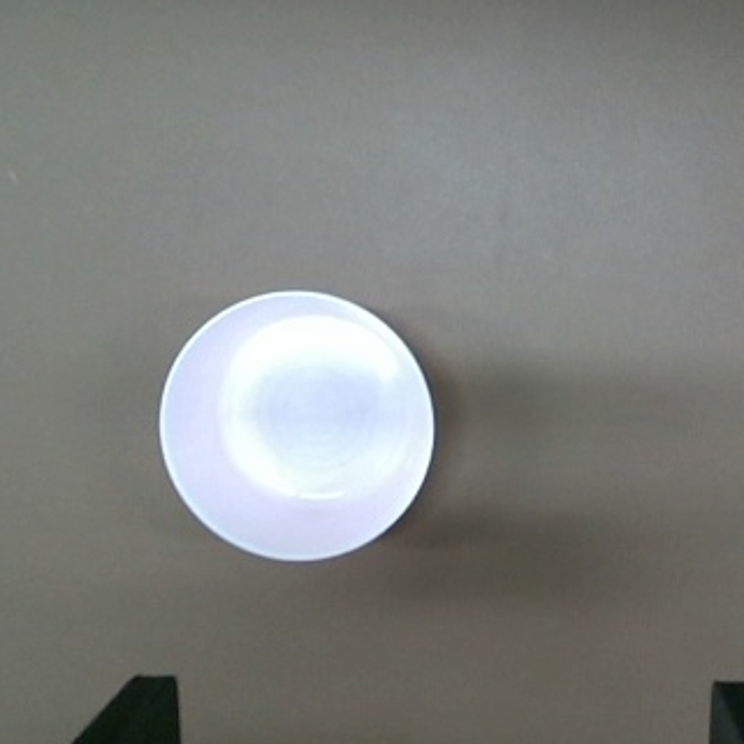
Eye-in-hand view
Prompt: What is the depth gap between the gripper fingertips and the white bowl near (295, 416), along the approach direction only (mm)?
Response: 276

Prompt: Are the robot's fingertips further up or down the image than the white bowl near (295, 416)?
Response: Down

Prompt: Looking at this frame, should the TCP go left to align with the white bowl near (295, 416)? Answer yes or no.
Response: Yes

